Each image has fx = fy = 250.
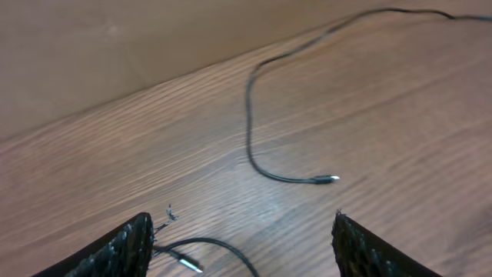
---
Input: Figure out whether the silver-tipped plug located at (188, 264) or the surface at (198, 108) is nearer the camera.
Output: silver-tipped plug located at (188, 264)
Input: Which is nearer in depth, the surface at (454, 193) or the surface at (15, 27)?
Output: surface at (15, 27)
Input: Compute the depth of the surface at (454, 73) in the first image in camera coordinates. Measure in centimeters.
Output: 39.3
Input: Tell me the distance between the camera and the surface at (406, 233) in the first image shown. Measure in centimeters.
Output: 30.3
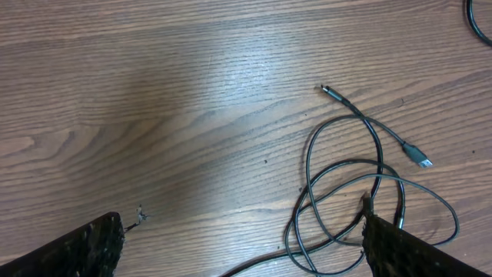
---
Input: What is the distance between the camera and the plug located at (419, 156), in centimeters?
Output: 31.4
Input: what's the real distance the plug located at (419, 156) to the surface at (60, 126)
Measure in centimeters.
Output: 41.7
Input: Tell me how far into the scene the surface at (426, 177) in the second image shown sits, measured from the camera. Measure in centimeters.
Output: 33.3
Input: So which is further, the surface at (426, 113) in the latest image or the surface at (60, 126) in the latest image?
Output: surface at (426, 113) in the latest image
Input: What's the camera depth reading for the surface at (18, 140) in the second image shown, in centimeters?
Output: 25.2
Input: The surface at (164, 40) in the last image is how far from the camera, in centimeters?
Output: 25.8
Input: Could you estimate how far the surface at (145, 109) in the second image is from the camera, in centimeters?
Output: 26.6
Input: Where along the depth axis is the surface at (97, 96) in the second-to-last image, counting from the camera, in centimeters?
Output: 37.3
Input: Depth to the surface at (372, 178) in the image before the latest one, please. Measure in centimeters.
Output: 33.1
